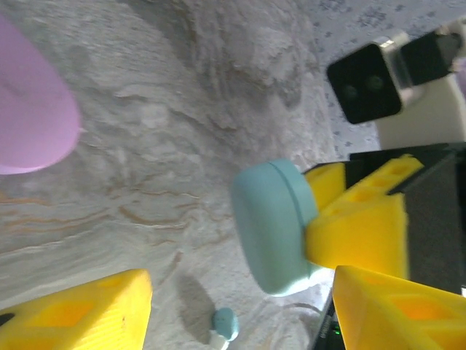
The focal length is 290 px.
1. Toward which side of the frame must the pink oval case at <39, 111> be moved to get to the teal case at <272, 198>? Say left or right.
right
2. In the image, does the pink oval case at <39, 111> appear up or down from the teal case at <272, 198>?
up
